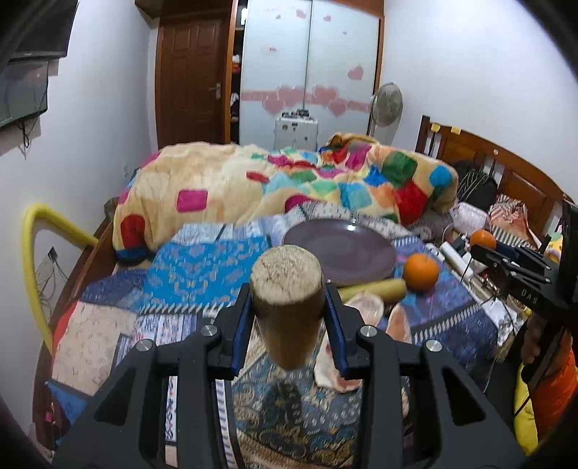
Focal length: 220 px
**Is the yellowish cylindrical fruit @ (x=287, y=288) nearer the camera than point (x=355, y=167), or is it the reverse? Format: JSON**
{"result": "yellowish cylindrical fruit @ (x=287, y=288)"}

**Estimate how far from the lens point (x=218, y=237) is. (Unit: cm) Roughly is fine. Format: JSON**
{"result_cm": 49}

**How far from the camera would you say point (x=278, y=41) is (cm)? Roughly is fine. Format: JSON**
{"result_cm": 146}

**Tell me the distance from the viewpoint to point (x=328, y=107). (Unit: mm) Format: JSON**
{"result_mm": 1917}

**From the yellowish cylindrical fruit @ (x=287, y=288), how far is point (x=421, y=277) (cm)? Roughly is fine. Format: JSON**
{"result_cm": 28}

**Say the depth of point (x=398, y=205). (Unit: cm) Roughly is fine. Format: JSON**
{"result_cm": 68}

